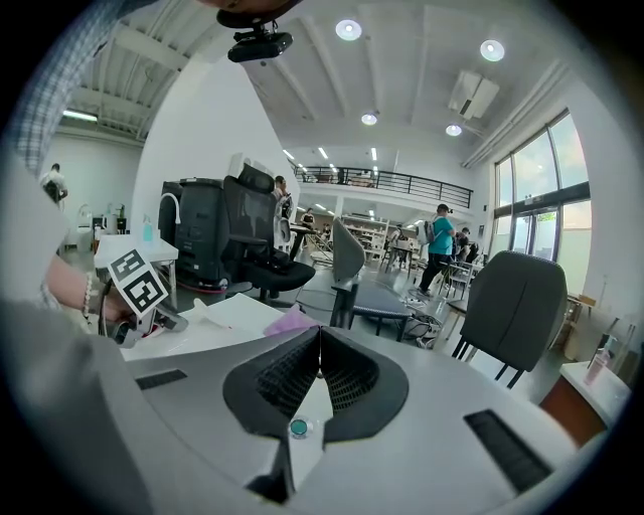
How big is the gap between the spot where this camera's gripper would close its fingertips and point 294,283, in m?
0.780

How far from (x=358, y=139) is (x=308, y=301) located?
6.038 metres

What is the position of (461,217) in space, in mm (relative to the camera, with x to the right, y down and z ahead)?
(4786, -1230, 4053)

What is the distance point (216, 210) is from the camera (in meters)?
1.110

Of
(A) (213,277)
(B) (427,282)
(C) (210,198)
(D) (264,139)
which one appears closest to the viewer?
(C) (210,198)

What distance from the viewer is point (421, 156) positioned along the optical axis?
14.528 ft

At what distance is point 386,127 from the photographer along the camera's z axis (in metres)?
4.326

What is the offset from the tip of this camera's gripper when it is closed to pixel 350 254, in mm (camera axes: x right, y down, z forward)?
(128, -47, 527)

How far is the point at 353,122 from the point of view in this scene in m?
4.527

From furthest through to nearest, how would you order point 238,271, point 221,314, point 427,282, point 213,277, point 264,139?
1. point 264,139
2. point 427,282
3. point 213,277
4. point 238,271
5. point 221,314

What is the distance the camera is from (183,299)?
981 mm

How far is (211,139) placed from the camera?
1.722 metres

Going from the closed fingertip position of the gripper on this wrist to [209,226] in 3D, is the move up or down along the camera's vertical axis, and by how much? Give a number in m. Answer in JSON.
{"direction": "up", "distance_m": 0.281}

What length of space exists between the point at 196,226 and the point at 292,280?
101.5 cm

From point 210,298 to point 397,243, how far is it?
472.2 cm

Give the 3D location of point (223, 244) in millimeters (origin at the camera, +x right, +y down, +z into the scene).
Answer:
(-867, -76, 1206)

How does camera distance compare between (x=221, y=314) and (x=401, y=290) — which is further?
(x=401, y=290)

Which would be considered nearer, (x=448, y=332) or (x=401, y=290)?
(x=448, y=332)

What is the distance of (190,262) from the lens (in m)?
1.117

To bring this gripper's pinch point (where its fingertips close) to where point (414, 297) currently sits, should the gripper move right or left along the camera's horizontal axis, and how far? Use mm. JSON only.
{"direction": "right", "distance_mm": 1475}

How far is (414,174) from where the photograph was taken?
4.774m

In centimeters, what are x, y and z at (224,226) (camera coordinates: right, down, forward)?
(-84.1, -23.2, 117.7)

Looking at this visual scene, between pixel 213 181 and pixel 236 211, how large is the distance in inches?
18.44

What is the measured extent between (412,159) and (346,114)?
9.670ft

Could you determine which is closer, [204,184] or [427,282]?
[204,184]

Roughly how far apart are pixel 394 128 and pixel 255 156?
5.027m

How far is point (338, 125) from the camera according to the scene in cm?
472.2
